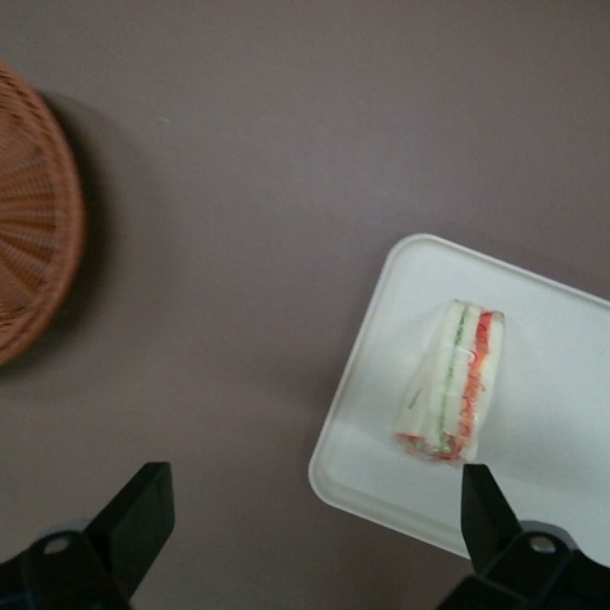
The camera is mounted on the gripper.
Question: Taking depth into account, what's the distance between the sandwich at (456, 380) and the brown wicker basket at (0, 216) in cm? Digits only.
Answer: 44

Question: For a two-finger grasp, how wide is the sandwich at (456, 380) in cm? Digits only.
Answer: 7

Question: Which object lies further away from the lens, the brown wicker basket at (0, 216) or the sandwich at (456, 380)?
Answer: brown wicker basket

